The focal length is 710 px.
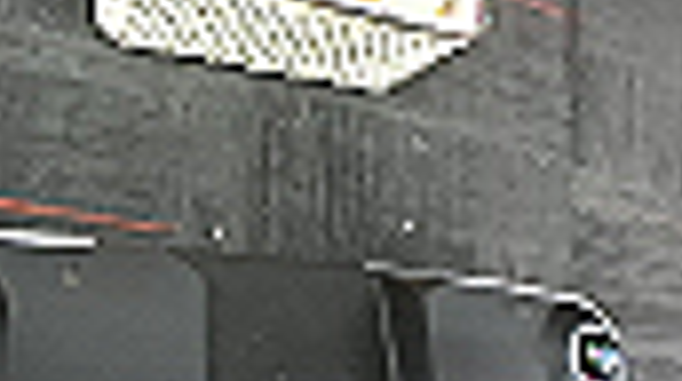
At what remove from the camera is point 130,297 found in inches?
17.16

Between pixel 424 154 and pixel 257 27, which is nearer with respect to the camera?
pixel 257 27

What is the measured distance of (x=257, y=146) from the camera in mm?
833

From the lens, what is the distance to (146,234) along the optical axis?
0.736 metres

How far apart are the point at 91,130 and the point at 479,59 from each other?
591mm

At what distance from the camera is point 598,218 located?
1.150 metres

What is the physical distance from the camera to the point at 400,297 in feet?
1.939

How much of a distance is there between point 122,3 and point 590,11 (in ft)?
2.761

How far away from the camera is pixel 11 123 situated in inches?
26.67

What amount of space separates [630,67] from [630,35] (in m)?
0.060

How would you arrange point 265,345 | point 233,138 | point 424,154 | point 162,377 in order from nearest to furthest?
point 162,377
point 265,345
point 233,138
point 424,154

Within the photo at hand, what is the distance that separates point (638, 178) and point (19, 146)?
38.14 inches

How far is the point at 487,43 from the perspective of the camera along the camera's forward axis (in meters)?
1.091

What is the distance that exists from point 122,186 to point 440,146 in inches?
17.84

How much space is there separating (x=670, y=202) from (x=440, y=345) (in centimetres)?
84.1

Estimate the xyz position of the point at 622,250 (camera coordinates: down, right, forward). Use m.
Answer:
(0.096, 0.438, 1.167)

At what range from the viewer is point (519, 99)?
1.105m

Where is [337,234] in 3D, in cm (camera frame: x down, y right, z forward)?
(5.4, -0.6, 87.3)

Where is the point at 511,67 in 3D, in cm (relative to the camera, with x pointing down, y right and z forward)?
(-18.2, 25.0, 110.8)

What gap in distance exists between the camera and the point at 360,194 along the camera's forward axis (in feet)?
2.970

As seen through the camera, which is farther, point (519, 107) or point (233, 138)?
point (519, 107)

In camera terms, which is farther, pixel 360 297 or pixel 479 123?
pixel 479 123

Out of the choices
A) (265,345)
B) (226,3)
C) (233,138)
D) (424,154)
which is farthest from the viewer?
(424,154)
